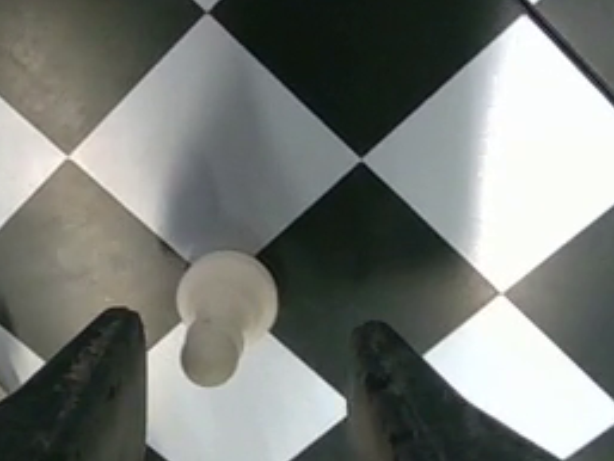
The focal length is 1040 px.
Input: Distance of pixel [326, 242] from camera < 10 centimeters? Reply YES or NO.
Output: NO
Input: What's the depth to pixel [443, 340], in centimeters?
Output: 17 centimeters
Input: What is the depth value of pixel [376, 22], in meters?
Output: 0.15 meters
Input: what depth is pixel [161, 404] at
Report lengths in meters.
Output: 0.18 meters
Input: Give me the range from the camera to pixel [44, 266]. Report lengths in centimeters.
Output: 16 centimeters
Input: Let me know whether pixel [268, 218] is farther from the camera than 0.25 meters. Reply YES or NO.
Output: NO
